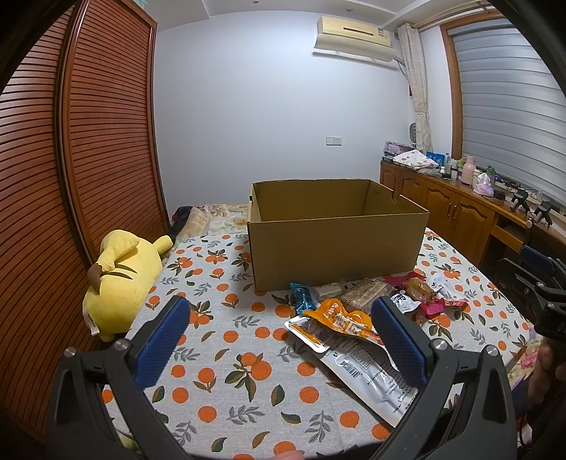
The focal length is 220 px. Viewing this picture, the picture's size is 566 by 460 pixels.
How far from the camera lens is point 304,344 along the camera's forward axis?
0.816ft

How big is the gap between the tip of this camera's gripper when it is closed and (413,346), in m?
0.084

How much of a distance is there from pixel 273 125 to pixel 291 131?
0.188 meters

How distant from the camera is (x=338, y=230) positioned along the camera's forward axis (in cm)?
30.1

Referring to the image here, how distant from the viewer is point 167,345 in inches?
3.07

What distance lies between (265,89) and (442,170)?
70.91 inches

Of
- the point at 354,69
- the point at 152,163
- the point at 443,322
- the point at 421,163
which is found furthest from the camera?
the point at 354,69

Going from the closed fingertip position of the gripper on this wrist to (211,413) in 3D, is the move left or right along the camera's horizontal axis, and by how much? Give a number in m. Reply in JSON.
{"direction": "left", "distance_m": 0.073}

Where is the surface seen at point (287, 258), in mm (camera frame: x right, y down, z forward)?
(9, 34, 315)

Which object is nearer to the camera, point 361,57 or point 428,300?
point 428,300

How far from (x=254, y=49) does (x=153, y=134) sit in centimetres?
143.2

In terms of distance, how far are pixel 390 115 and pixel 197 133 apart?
6.899 ft

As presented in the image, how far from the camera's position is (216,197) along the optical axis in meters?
2.213

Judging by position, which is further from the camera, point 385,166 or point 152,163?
point 385,166

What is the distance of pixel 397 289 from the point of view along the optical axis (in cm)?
30.0

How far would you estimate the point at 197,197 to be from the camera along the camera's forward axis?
7.151ft

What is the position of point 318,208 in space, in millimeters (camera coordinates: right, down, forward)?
(92, -65, 532)

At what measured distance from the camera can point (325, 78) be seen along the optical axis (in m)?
1.756

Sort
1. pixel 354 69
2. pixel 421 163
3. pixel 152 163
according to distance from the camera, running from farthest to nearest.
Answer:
1. pixel 354 69
2. pixel 421 163
3. pixel 152 163

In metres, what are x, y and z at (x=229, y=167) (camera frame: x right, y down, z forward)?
(-0.530, -0.686, 2.085)

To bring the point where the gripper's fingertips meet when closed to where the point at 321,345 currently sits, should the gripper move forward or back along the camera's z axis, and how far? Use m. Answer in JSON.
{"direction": "forward", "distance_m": 0.094}

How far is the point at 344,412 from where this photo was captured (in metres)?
0.160

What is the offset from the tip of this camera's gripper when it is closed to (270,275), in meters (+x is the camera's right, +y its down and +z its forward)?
(-0.016, 0.026, 0.197)

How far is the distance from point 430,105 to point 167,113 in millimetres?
2714

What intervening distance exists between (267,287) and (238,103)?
80.29 inches

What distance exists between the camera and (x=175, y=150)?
75.64 inches
